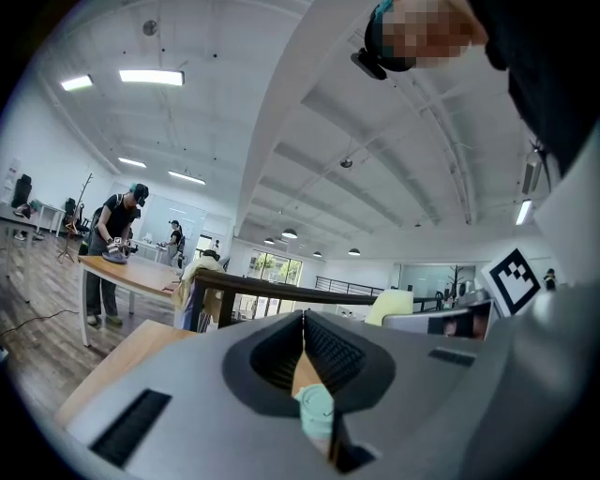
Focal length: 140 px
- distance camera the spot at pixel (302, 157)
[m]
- ~3.14m
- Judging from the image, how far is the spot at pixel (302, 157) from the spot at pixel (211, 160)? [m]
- ~2.79m
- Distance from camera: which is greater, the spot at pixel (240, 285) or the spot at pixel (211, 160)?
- The spot at pixel (211, 160)
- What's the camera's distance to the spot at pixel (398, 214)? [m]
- ~4.39m
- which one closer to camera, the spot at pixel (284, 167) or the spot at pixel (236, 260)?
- The spot at pixel (284, 167)
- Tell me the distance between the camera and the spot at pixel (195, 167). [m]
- ~3.70m
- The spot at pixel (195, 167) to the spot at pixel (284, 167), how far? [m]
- ~3.04m
